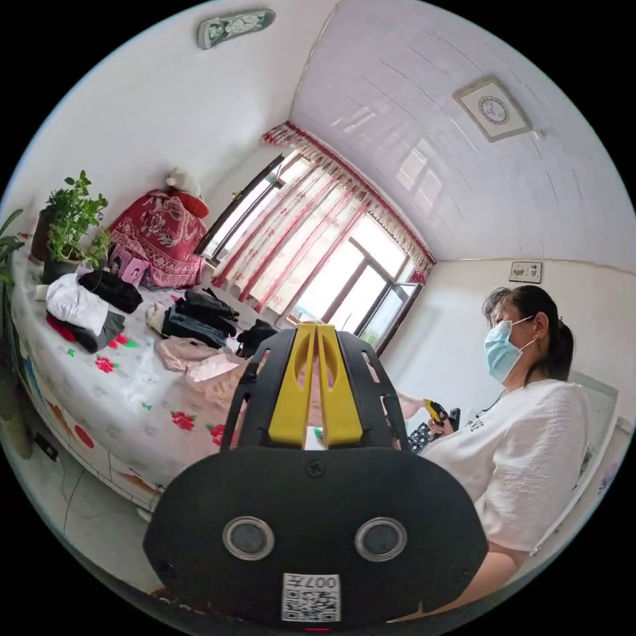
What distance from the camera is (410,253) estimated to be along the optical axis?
2.849 m

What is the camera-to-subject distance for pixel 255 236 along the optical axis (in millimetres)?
2172

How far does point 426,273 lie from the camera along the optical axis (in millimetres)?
3030

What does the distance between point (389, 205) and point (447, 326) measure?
2030 millimetres

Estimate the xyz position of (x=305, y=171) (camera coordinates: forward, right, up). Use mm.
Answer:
(2171, -182, 2048)

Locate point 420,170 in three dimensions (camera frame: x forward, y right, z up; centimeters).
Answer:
(162.2, 121.6, 175.9)

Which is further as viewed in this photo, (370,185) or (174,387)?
(370,185)

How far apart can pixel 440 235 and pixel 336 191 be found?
5.673 feet

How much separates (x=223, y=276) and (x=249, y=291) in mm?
381

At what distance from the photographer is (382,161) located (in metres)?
1.833

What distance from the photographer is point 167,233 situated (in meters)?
1.122

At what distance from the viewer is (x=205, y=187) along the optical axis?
1.597 meters

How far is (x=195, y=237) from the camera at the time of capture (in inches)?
59.36

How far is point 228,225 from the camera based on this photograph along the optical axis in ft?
7.249

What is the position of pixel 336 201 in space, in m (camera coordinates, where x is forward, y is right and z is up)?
(2.405, 0.262, 1.671)

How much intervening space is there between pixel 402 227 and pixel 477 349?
85.16 inches

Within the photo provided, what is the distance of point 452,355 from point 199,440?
2.665 metres

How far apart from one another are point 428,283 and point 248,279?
116.36 inches

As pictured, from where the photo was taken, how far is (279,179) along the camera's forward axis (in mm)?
2234

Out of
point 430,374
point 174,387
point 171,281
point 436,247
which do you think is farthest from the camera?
point 436,247

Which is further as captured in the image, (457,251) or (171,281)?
(457,251)

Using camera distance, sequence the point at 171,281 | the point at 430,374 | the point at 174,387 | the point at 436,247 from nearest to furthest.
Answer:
the point at 174,387 → the point at 171,281 → the point at 430,374 → the point at 436,247

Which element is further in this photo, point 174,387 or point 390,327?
point 390,327
